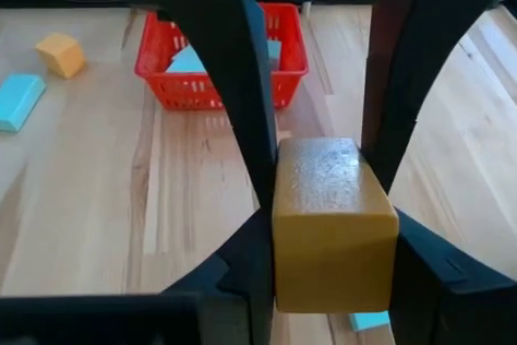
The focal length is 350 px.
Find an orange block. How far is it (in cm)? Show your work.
Pixel: (59, 49)
Endpoints: (47, 66), (78, 42)
Apparent size = √((78 - 47)² + (66 - 42)²) = 39 px
Actual size ≈ 4.0 cm
Depth = focal length · actual size / apparent size = 350 · 4.0 / 39 = 35.9 cm
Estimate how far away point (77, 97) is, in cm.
35.6
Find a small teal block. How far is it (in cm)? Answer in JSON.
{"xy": [11, 104], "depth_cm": 32.6}
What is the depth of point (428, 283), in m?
0.066
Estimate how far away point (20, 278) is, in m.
0.253
